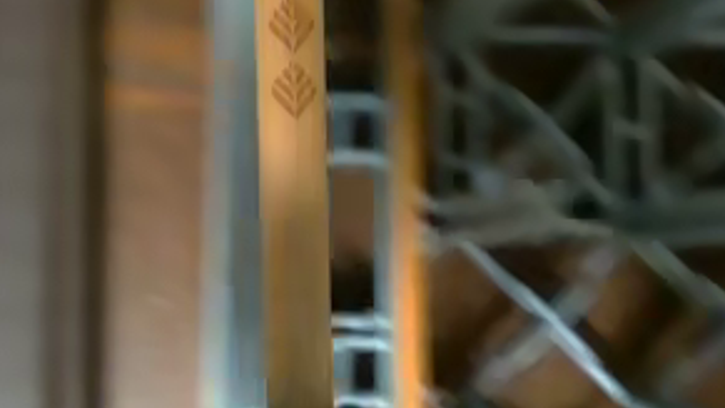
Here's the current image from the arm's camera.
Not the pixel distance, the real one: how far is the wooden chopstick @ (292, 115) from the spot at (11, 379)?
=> roughly 17.4 centimetres
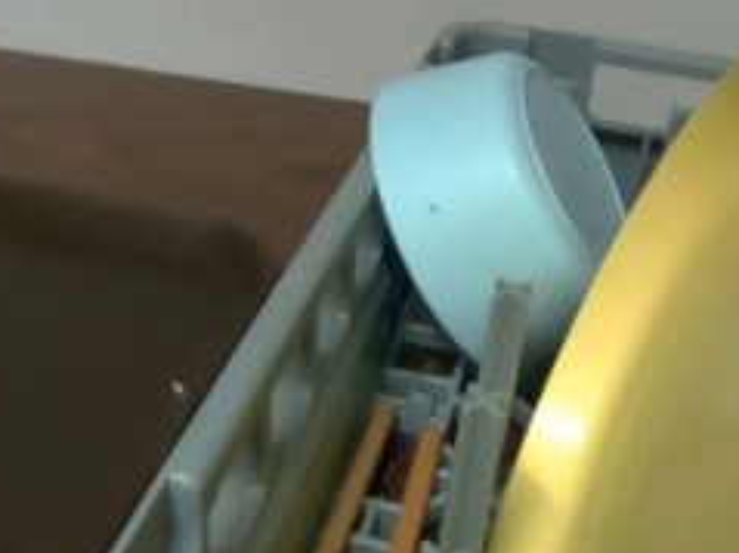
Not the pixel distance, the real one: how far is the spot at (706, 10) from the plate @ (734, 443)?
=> roughly 39.1 centimetres
